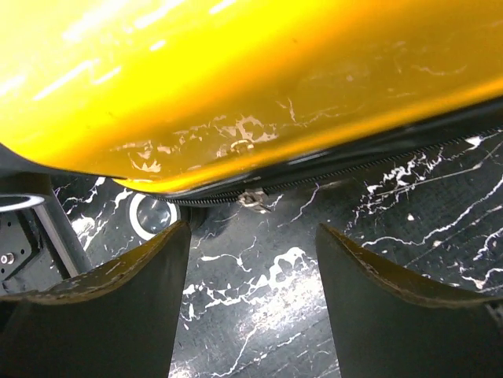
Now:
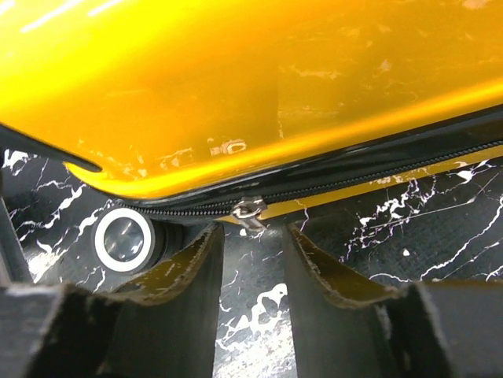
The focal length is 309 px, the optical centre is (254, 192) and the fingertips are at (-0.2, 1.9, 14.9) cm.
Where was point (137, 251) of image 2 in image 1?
[166, 224]
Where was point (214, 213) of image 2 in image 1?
[222, 200]
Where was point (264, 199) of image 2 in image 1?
[265, 190]
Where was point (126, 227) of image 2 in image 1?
[156, 204]
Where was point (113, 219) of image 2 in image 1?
[143, 196]
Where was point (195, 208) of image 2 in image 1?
[207, 197]
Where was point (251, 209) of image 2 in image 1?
[255, 198]
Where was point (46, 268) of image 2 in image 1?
[92, 237]
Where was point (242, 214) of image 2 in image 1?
[246, 203]
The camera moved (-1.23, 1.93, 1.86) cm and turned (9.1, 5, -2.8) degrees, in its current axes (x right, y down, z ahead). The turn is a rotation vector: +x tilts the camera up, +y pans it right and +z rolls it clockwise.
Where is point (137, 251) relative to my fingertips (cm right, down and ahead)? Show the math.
In image 1: (166, 224)
Lens distortion: small
With the camera's turn undone = (166, 224) rotated by (-9.1, -5, 2.8) degrees = (130, 271)
Parallax in y = 271 - 251 = 20 px
Pixels from centre = 271 - 192 = 79 px
Depth = (focal length * move down - pixels from centre * move ahead) / parallax = (309 * 1.93 - 79 * 1.86) / 20 = (596.37 - 146.94) / 20 = 449.43 / 20 = 22.5 cm
Right of the camera = (x - centre x) * depth / focal length = (137 - 254) * 22.5 / 309 = -8.5 cm
Down from the camera = (y - centre y) * depth / focal length = (251 - 192) * 22.5 / 309 = 4.3 cm
From the fingertips = (right, down, depth) - fingertips = (-8.5, 4.3, 22.5) - (-0.2, 1.9, 14.9) = (-8.3, 2.4, 7.6) cm
Is that point where the fingertips would close? no
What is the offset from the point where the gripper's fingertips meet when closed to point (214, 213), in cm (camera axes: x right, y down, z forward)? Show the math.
In image 1: (222, 200)
Lens distortion: small
With the camera's turn undone = (222, 200) rotated by (-9.1, -5, 2.8) degrees = (192, 248)
Parallax in y = 248 - 213 = 35 px
Pixels from centre = 248 - 192 = 56 px
Depth = (focal length * move down - pixels from centre * move ahead) / parallax = (309 * 1.93 - 56 * 1.86) / 35 = (596.37 - 104.16) / 35 = 492.21 / 35 = 14.1 cm
Right of the camera = (x - centre x) * depth / focal length = (214 - 254) * 14.1 / 309 = -1.8 cm
Down from the camera = (y - centre y) * depth / focal length = (213 - 192) * 14.1 / 309 = 1.0 cm
From the fingertips = (right, down, depth) - fingertips = (-1.8, 1.0, 14.1) - (-0.2, 1.9, 14.9) = (-1.6, -0.9, -0.8) cm
Is that point where the fingertips would close? maybe
